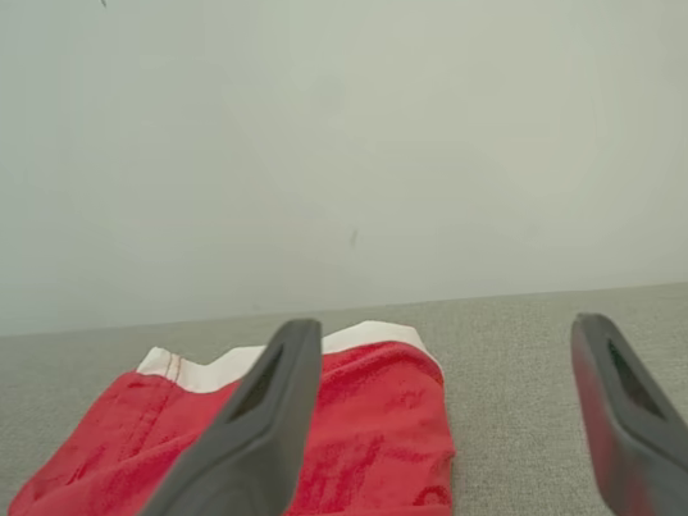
In camera coordinates, the spot at (547, 217) has a depth of 60.3 cm.
The spot at (231, 163) sits 66.1 cm from the camera.
The distance from the camera to the spot at (215, 250) is 69.5 cm.
